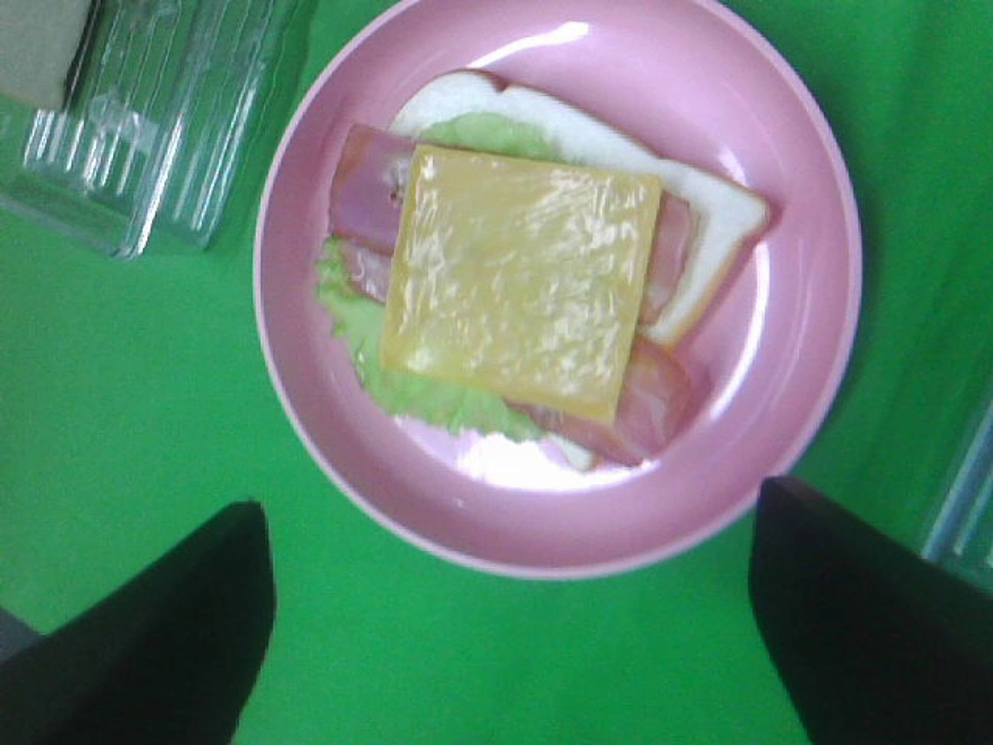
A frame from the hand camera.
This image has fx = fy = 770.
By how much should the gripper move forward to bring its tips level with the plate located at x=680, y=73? 16.7 centimetres.
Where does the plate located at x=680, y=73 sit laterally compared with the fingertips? Right 6.4 centimetres.
